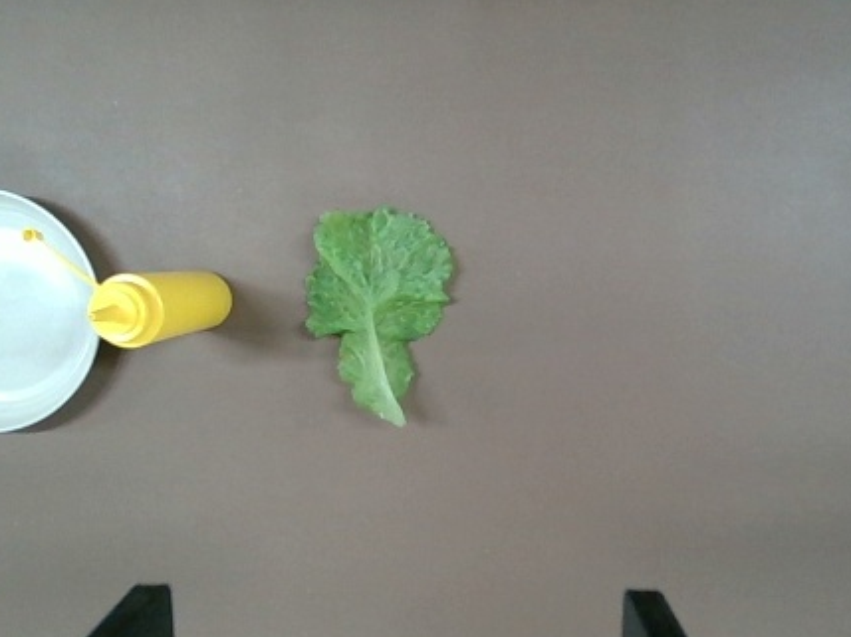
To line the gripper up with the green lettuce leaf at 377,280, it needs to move 0.046 m to the left.
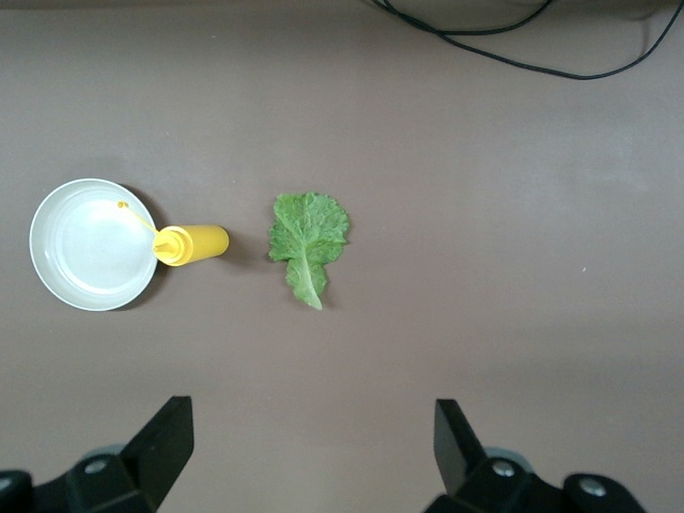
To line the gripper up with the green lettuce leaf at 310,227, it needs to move 0.035 m to the left.
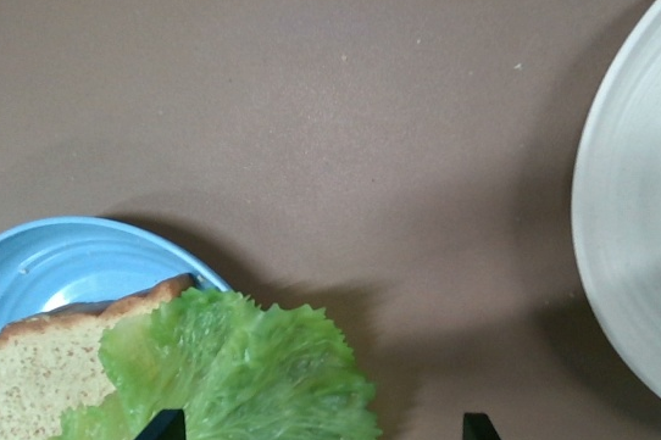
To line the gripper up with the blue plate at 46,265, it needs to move 0.145 m to the left.
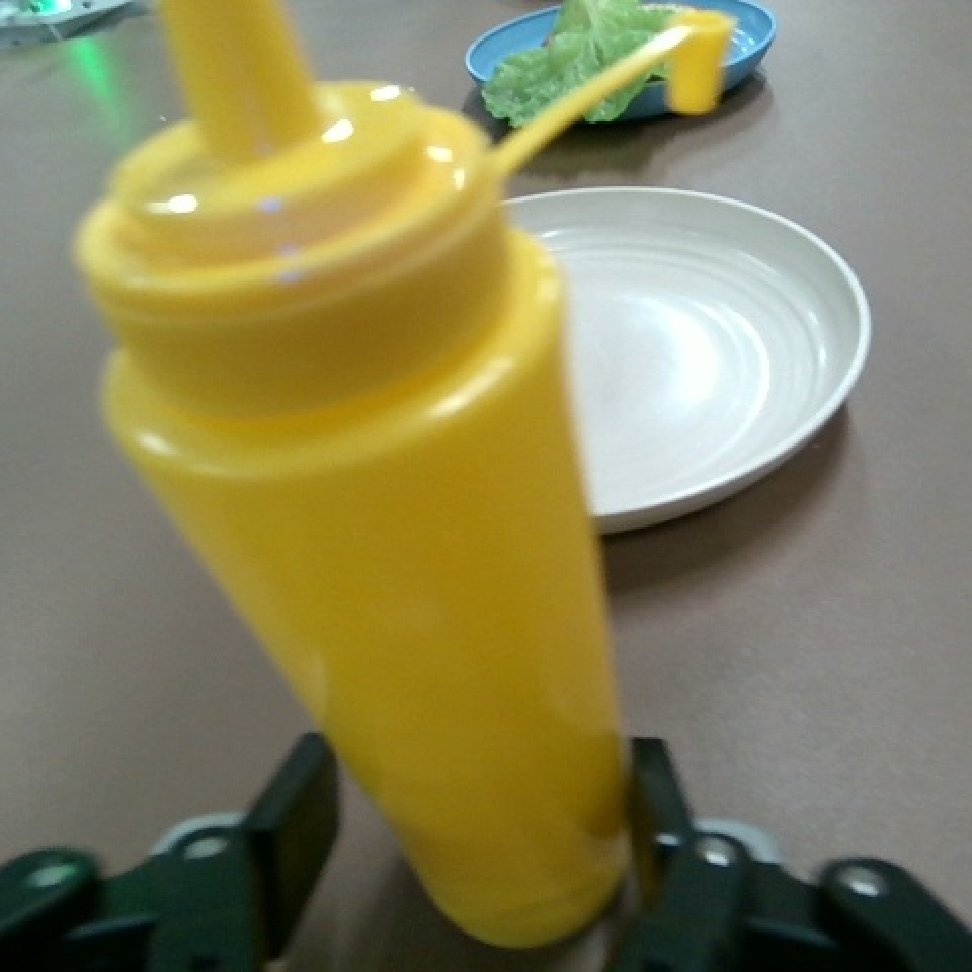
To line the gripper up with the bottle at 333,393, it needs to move 0.007 m to the left.
